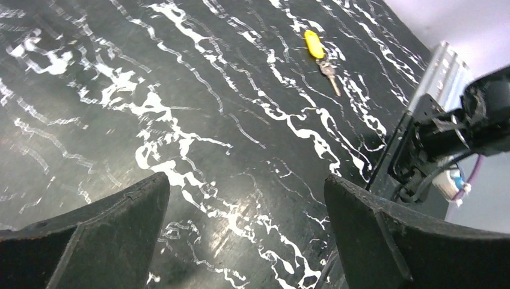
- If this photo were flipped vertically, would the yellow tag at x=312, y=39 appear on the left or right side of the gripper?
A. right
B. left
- A. right
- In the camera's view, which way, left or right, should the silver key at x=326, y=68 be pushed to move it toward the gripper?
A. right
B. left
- B. left
